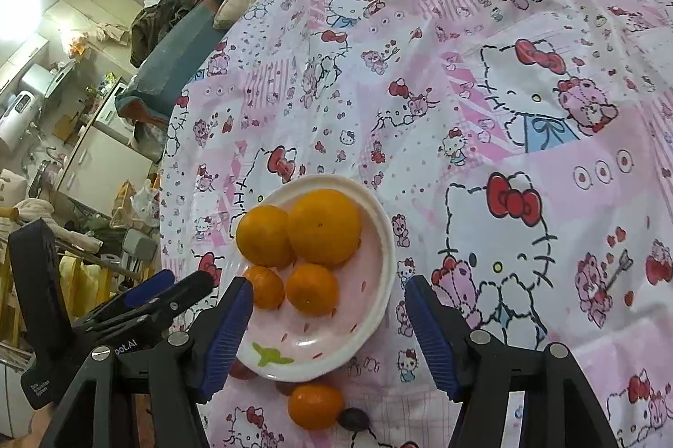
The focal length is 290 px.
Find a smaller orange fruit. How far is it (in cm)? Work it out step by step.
Pixel: (310, 286)
Endpoints: (285, 290), (338, 290)
Size in the image = 338 - 285 = 53 px
True size ≈ 4.4 cm
Distance = focal length × true size / size in the image = 290 × 4.4 / 53 = 24.1 cm
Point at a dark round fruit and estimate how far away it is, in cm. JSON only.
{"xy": [352, 418], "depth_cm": 17.1}
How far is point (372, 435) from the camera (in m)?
0.168
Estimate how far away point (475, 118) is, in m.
0.216
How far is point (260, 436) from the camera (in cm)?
21.0
